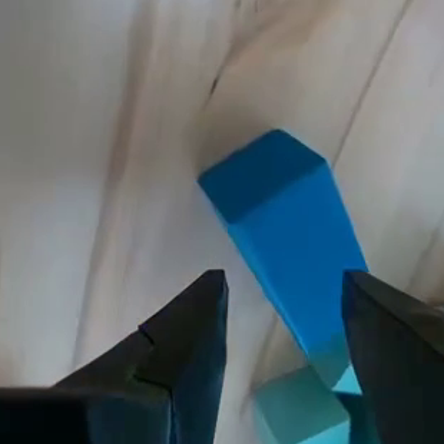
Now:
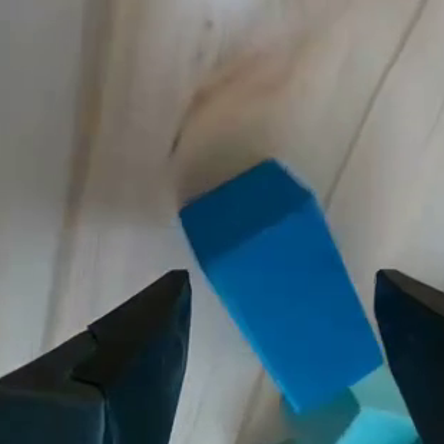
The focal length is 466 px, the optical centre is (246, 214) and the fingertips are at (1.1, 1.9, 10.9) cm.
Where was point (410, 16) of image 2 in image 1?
out of view
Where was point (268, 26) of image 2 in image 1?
out of view
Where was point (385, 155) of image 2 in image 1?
[390, 107]
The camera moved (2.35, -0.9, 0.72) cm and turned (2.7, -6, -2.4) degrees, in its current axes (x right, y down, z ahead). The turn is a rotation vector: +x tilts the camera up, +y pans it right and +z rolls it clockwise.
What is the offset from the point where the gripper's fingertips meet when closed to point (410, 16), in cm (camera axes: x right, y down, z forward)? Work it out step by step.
Same point in image 1: out of view, so can't triangulate
Estimated depth ≈ 12.5 cm
Right of the camera = (x − centre x) × depth ÷ focal length = (410 − 246) × 12.5 ÷ 466 = 4.4 cm
Down from the camera = (y − centre y) × depth ÷ focal length = (16 − 214) × 12.5 ÷ 466 = -5.3 cm
From the fingertips = (right, down, depth) − fingertips = (4.4, -5.3, 12.5) − (1.1, 1.9, 10.9) = (3.3, -7.2, 1.6) cm
Would the fingertips close on that exact spot? no
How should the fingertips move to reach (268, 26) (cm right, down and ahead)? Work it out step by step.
Same point in image 1: out of view, so can't triangulate
Estimated depth ≈ 11.5 cm
Right of the camera = (x − centre x) × depth ÷ focal length = (268 − 246) × 11.5 ÷ 466 = 0.5 cm
Down from the camera = (y − centre y) × depth ÷ focal length = (26 − 214) × 11.5 ÷ 466 = -4.6 cm
From the fingertips = (right, down, depth) − fingertips = (0.5, -4.6, 11.5) − (1.1, 1.9, 10.9) = (-0.6, -6.5, 0.6) cm
Would the fingertips close on that exact spot? no
